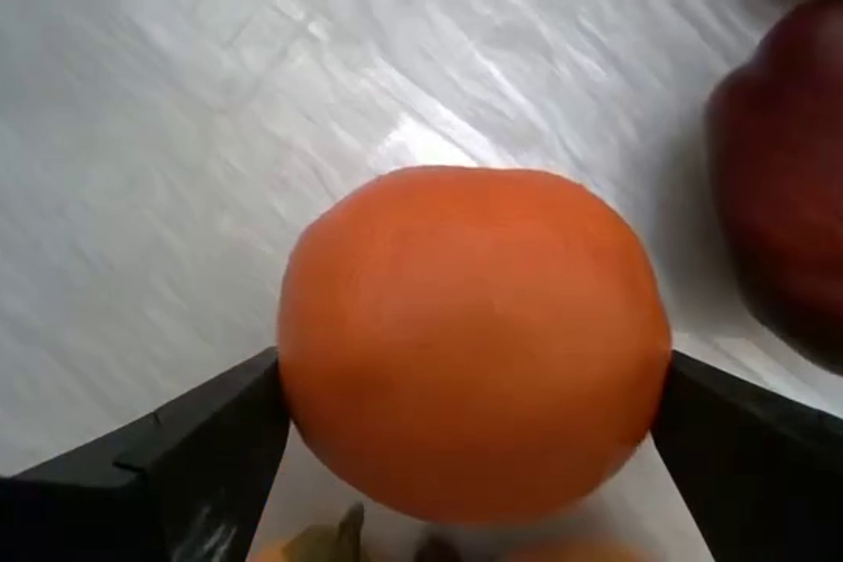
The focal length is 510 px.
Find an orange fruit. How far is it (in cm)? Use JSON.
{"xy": [472, 337], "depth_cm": 8.0}
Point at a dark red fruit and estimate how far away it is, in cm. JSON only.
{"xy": [818, 186], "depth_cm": 9.5}
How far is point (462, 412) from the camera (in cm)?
8.0
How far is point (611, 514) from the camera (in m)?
0.138
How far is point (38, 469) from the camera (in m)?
0.060
